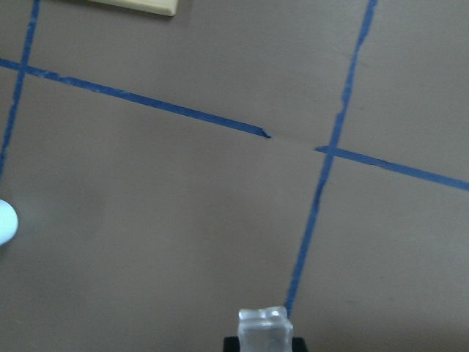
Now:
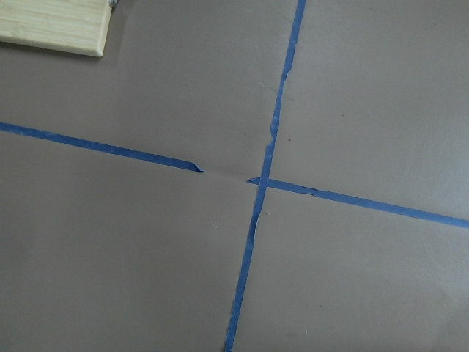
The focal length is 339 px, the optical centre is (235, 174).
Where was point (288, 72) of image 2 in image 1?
[364, 37]
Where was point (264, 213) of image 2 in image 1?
[330, 181]
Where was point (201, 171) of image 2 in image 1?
[269, 136]
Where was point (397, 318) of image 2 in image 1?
[460, 296]
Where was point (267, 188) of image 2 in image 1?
[335, 158]
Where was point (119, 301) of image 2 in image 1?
[184, 257]
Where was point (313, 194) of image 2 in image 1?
[382, 166]
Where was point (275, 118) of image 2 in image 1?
[347, 85]
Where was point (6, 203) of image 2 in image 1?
[82, 158]
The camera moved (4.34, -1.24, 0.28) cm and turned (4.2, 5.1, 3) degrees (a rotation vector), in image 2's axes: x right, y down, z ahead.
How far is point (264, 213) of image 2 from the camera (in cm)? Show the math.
Match in image 1: (330, 181)
Lens distortion: small
Corrected for the turn = (330, 181) rotated by (-4.2, -5.1, -3) degrees = (299, 201)
Parallax in x = 299 − 264 = 35 px
Pixels from centre = 299 − 235 = 64 px
Depth = (focal length × move right − pixels from centre × move ahead) / parallax = (339 × 4.34 − 64 × 0.28) / 35 = (1471.26 − 17.92) / 35 = 1453.34 / 35 = 41.5 cm
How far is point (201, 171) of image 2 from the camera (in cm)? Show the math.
Match in image 1: (269, 136)
Lens distortion: small
Corrected for the turn = (269, 136) rotated by (-4.2, -5.1, -3) degrees = (237, 160)
Parallax in x = 237 − 201 = 36 px
Pixels from centre = 237 − 235 = 2 px
Depth = (focal length × move right − pixels from centre × move ahead) / parallax = (339 × 4.34 − 2 × 0.28) / 36 = (1471.26 − 0.56) / 36 = 1470.7 / 36 = 40.9 cm
